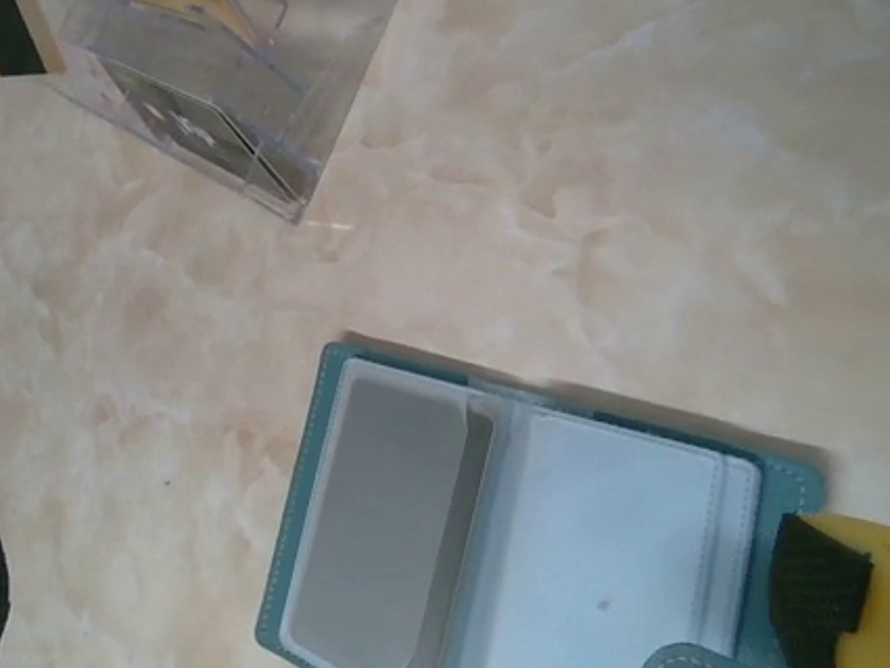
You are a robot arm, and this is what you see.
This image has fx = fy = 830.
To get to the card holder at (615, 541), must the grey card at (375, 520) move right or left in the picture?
Right.
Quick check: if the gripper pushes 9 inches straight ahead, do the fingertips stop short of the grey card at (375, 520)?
No.
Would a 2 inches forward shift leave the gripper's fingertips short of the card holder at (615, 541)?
Yes.
